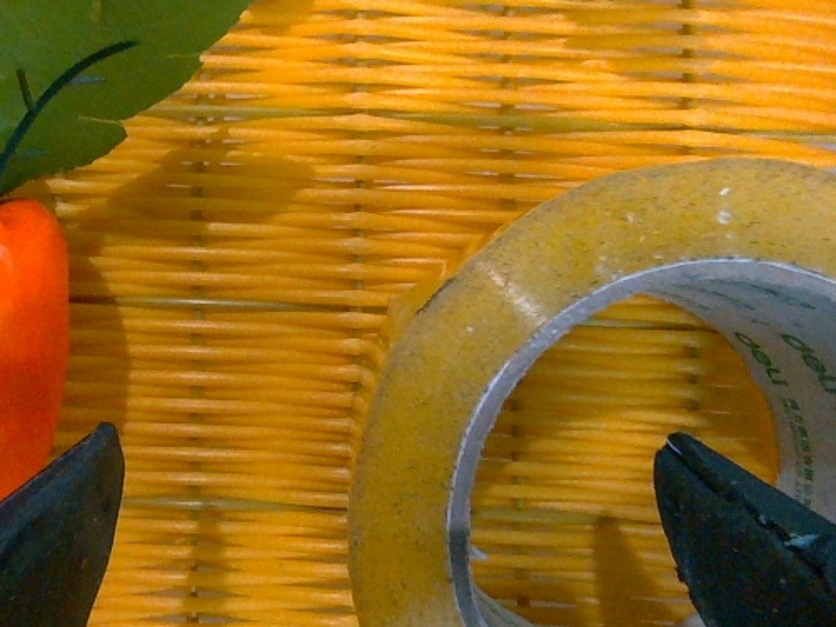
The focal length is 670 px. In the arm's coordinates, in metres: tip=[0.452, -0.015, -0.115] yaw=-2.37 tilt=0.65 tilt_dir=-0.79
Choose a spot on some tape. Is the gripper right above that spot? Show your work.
Tape: at (433, 404)
Going straight down, the gripper lands at: (380, 452)
Gap right in the image ~ 0.007 m
Gap up in the image ~ 0.007 m
Image right, in the arm's axes = (cos(yaw), sin(yaw)) = (cos(-2.37), sin(-2.37)) = (-0.717, -0.697)
Image up, in the arm's axes = (-sin(yaw), cos(yaw)) = (0.697, -0.717)
Move = gap right * image right + gap up * image up = 0.007 * (-0.717, -0.697) + 0.007 * (0.697, -0.717) = (0.000, -0.010) m
New position = tip + move = (0.452, -0.015) + (0.000, -0.010) = (0.452, -0.025) m
Distance to move = sqrt(0.000**2 + (-0.010)**2) = 0.010 m
Lined up (within 0.02 m)? 0.010 < 0.02, so yes
